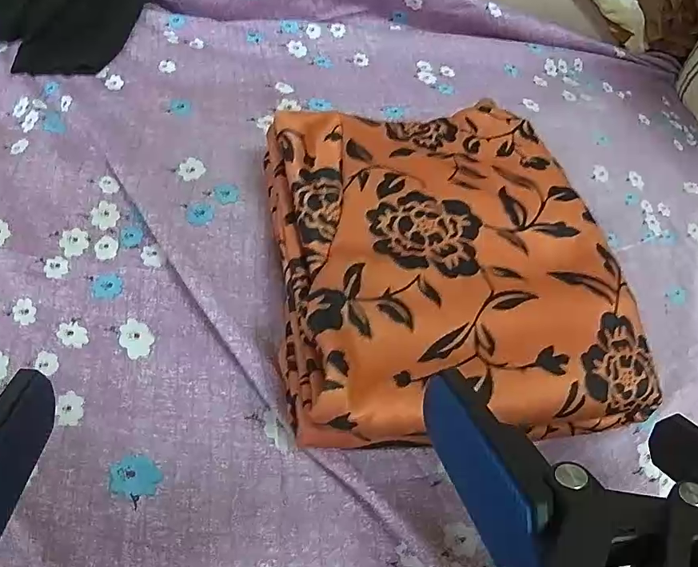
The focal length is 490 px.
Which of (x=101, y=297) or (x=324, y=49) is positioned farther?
(x=324, y=49)

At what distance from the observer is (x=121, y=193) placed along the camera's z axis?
1.126 ft

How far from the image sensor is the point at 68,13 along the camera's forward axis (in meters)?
0.437

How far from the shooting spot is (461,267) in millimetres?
296

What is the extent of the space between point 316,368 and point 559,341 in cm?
13.9

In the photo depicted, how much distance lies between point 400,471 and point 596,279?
0.174m

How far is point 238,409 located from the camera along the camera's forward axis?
25.7cm

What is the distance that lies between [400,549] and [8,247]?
12.67 inches

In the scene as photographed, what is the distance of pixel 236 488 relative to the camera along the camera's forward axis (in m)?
0.229

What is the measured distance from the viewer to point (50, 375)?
0.241m

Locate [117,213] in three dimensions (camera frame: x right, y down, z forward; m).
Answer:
(-0.170, -0.051, 0.330)

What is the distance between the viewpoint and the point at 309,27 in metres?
0.524

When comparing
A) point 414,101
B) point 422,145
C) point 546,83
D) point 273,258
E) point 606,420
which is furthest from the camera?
point 546,83

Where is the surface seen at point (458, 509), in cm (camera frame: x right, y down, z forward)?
(6.4, 12.0, 24.0)

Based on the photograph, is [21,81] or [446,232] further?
[21,81]

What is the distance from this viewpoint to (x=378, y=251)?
0.288 metres

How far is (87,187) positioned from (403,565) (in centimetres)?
34.0
